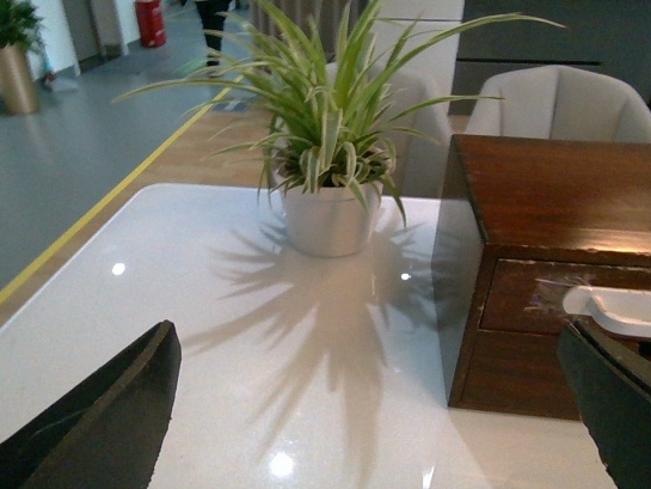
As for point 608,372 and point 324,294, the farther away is point 324,294.
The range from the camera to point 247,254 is 75.0 centimeters.
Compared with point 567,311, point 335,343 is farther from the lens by 18.1 centimeters.
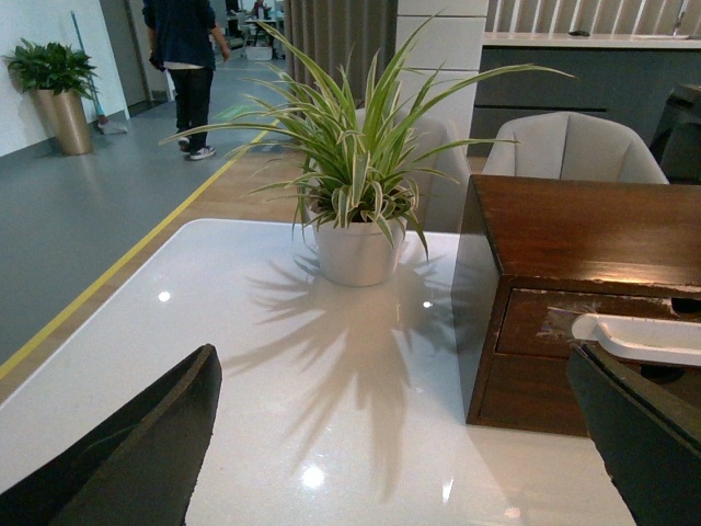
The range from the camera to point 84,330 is 64.7 centimeters.
